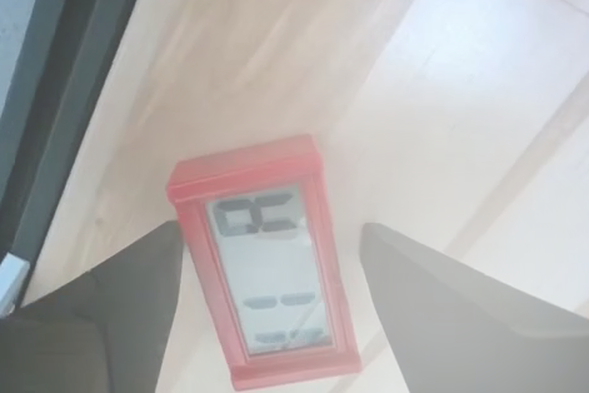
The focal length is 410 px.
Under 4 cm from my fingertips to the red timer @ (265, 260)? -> yep
